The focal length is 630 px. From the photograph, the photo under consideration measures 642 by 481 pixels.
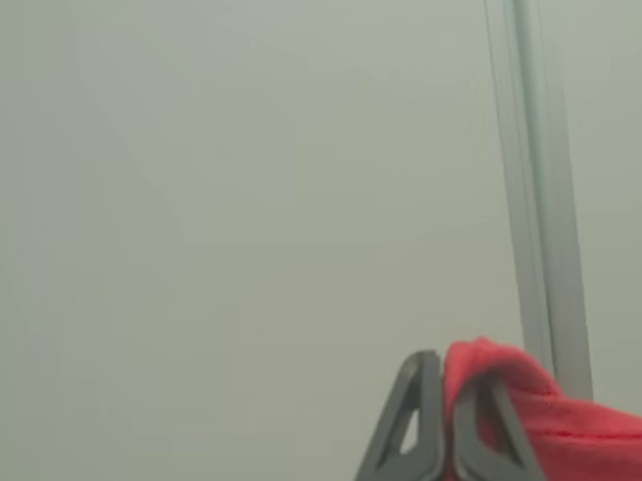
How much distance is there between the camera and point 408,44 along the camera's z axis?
1.813ft

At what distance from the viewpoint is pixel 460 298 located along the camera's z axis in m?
0.55

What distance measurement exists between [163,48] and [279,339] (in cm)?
23.7

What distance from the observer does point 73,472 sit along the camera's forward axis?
0.50 meters

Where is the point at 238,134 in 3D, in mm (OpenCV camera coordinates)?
(-62, -81, 529)

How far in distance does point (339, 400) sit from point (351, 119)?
9.29 inches

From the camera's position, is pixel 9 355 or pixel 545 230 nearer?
pixel 9 355

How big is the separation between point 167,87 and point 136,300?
0.16 m

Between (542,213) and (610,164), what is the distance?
81mm

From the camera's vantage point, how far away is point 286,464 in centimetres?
52.4

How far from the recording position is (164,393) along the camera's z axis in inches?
20.19

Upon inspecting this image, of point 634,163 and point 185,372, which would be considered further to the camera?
point 634,163

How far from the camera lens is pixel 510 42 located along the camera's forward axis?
560 mm

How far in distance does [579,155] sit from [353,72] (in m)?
0.22

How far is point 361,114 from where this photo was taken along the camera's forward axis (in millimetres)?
545

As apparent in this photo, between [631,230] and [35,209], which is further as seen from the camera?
[631,230]

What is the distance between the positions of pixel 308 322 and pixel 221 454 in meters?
0.13

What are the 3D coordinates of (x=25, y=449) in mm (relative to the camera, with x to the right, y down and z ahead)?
(-215, 155, 493)

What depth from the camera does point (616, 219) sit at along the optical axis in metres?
0.57

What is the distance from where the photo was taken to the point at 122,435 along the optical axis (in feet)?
1.66

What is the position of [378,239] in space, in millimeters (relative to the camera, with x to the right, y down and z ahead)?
(48, -1, 544)
